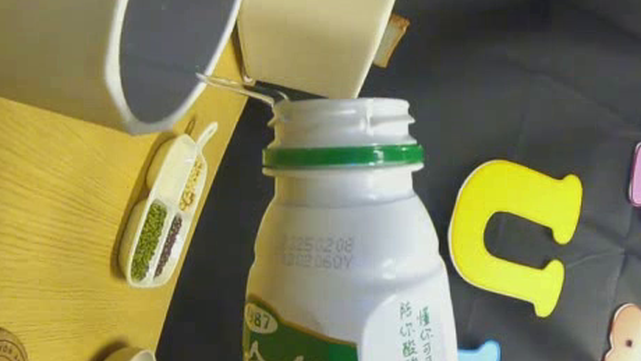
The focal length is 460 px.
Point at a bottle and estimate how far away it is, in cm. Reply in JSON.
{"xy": [347, 333], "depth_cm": 9.4}
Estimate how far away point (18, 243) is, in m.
0.218
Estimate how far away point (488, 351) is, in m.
0.869
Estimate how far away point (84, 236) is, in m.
0.310
